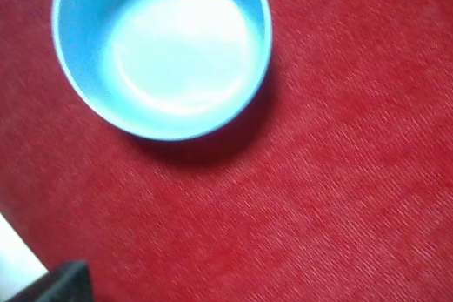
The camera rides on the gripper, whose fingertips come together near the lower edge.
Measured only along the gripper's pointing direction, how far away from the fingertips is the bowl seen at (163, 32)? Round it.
About 9 in.

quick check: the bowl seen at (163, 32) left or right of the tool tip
Going by the photo, left.

